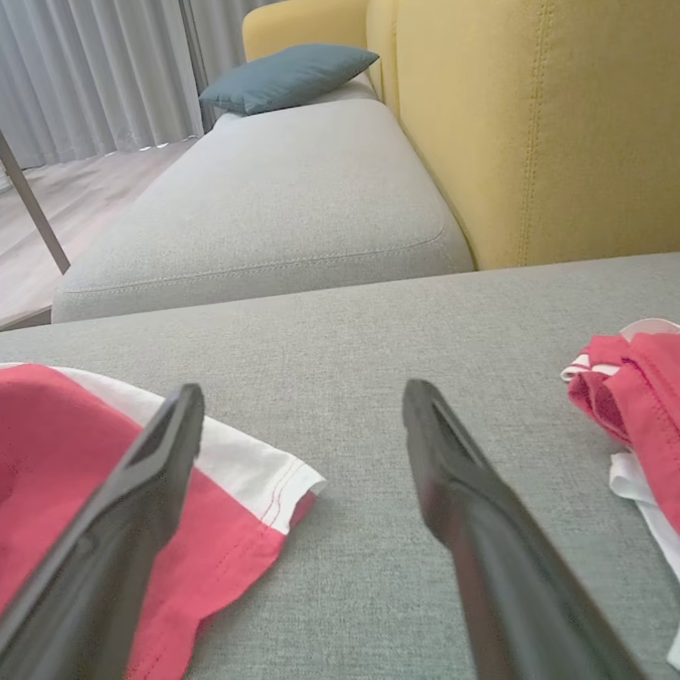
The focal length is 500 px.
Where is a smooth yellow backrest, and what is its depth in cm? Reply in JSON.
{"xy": [623, 93], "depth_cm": 41.9}
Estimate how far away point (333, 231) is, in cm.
61.2
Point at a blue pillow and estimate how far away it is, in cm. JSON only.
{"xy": [288, 77], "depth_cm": 153.4}
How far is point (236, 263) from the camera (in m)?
0.615
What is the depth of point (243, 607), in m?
0.197
